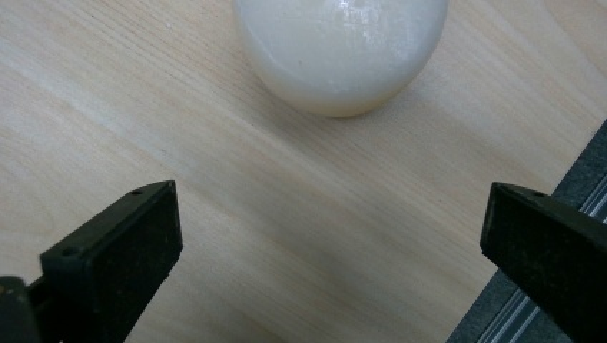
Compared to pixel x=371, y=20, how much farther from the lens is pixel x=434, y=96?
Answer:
43 millimetres
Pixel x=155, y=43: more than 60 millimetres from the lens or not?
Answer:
yes
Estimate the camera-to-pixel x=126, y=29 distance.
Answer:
120 millimetres
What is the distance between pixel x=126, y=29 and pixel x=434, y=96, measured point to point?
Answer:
125 millimetres
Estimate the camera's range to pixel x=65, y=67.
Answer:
121 millimetres
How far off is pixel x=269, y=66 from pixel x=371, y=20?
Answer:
30 millimetres
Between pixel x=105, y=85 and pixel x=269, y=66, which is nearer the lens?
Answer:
pixel x=269, y=66
